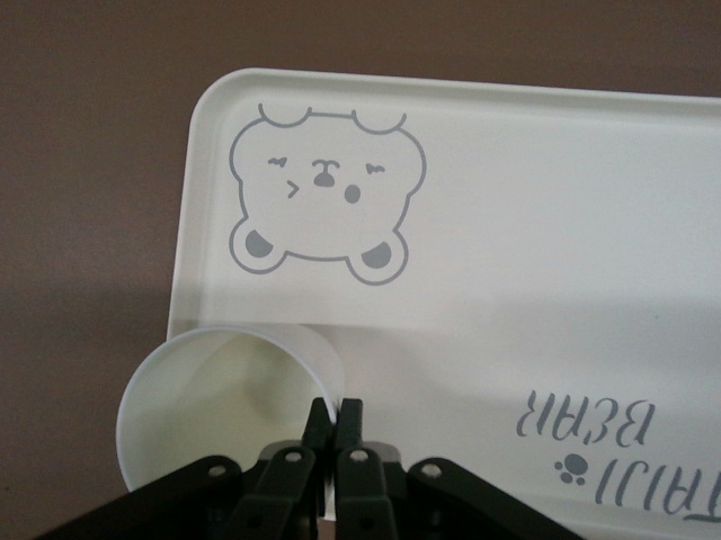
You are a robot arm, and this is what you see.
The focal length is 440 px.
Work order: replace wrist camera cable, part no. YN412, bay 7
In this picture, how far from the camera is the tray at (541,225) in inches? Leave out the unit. 8.6
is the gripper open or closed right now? closed, or very nearly
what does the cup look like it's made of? It looks like smooth plastic.
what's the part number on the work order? YN412
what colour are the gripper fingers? black
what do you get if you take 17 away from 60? Taking 17 away from 60 leaves 43.
